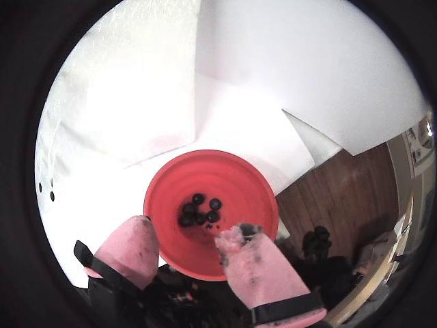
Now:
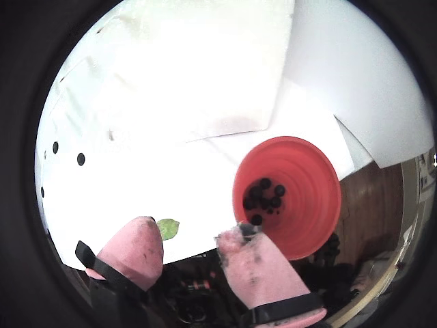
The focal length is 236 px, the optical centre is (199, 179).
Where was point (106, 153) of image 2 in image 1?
out of view
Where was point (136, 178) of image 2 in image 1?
out of view
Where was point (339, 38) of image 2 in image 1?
[160, 32]
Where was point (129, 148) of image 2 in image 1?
out of view
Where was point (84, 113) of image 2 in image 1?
out of view
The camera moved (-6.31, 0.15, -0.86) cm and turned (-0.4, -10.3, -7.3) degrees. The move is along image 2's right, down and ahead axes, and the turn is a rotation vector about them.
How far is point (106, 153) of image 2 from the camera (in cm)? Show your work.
Same point in image 1: out of view, so can't triangulate
Estimated depth ≈ 12.9 cm
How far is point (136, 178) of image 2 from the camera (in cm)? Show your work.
Same point in image 1: out of view, so can't triangulate
Estimated depth ≈ 12.7 cm
